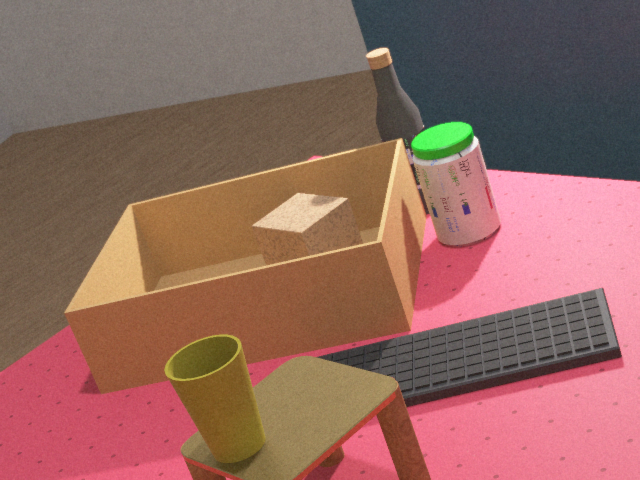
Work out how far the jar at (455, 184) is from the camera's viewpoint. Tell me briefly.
About 5.4 feet from the camera.

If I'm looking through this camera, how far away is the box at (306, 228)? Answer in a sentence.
I'd say 5.4 feet.

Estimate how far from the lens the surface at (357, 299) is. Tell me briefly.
Approximately 5.0 feet.

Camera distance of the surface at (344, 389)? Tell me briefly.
4.0 feet from the camera.

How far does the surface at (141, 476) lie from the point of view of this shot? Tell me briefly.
Somewhere near 4.7 feet.

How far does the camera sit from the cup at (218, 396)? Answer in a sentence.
Its depth is about 3.7 feet.

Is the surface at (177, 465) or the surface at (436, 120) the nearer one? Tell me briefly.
Looks like the surface at (177, 465).

